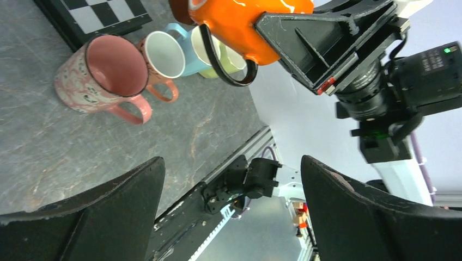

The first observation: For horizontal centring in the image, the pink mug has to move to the right.
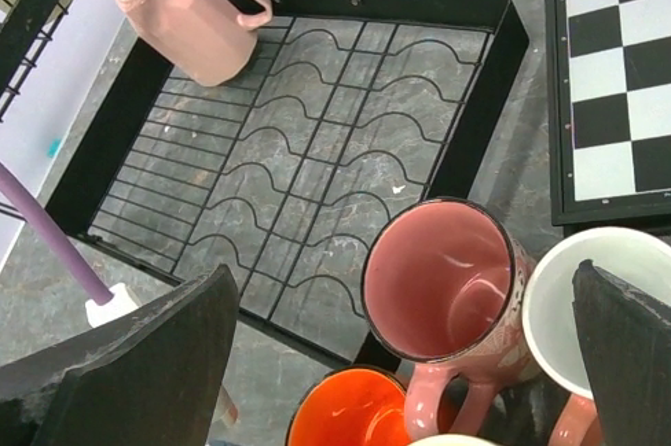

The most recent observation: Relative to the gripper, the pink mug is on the right.
